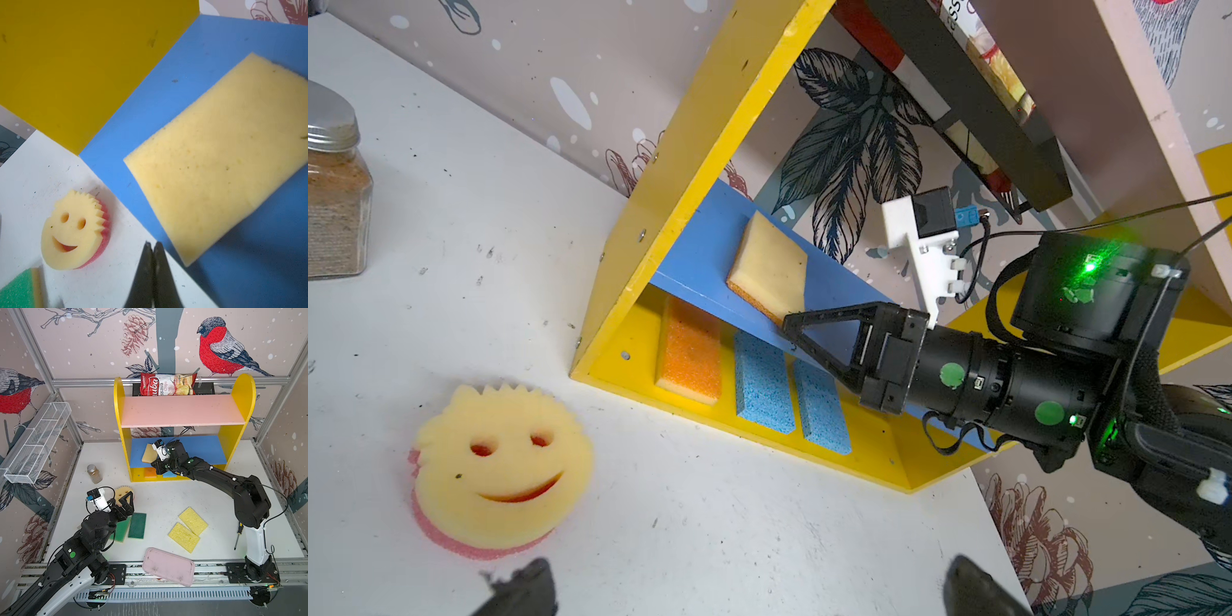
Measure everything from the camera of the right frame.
Estimate the distance between the fingertips and the round yellow-pink smiley sponge at (500, 461). (Unit: millimeters) Answer: 227 millimeters.
